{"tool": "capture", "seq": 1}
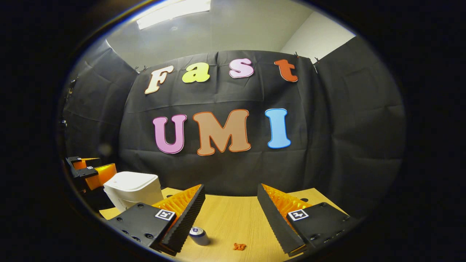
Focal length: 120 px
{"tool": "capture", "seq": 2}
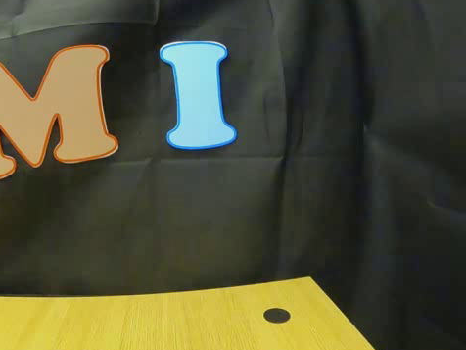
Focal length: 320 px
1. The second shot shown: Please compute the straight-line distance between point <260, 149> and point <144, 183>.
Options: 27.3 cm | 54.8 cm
27.3 cm
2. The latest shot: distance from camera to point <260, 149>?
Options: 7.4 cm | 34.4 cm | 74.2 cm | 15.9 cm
74.2 cm
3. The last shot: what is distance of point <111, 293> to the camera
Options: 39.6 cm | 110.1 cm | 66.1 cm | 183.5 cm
66.1 cm
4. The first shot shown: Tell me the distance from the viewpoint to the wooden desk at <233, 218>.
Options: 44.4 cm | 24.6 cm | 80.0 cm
44.4 cm
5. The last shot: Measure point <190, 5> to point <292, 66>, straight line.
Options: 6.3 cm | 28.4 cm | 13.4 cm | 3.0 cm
28.4 cm
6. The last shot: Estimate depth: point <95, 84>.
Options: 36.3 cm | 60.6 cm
60.6 cm
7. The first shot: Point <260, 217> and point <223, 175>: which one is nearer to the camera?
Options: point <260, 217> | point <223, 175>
point <260, 217>
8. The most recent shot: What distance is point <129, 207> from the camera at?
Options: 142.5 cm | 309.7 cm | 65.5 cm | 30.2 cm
65.5 cm
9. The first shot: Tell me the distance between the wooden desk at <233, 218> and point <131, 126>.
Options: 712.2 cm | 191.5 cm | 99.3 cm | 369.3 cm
99.3 cm
